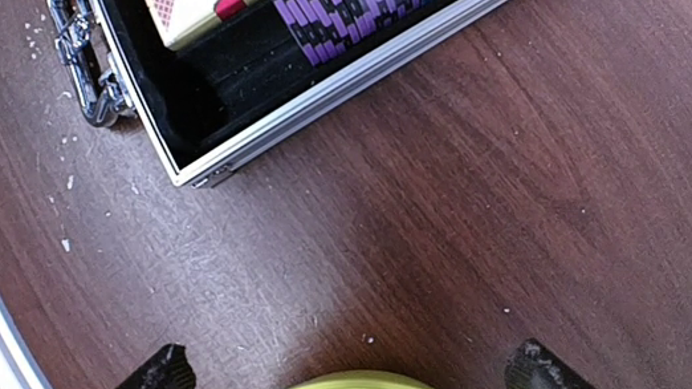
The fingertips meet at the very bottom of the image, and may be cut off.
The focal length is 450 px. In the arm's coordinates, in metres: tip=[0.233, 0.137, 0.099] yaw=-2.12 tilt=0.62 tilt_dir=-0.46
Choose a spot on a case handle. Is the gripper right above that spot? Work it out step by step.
Case handle: pixel (105, 102)
Going straight down, the gripper lands at: (364, 301)
Offset right in the image ≈ -0.114 m
Offset up in the image ≈ 0.086 m
Image right, in the arm's axes = (cos(yaw), sin(yaw)) = (cos(-2.12), sin(-2.12)) = (-0.522, -0.853)
Image up, in the arm's axes = (-sin(yaw), cos(yaw)) = (0.853, -0.522)
Move = offset right × image right + offset up × image up = -0.114 × (-0.522, -0.853) + 0.086 × (0.853, -0.522) = (0.133, 0.052) m
Goal = tip + move = (0.233, 0.137) + (0.133, 0.052) = (0.366, 0.189) m
Length of the move = √(0.133² + 0.052²) = 0.143 m
Lined up (within 0.02 m)? 0.143 ≥ 0.02, so no
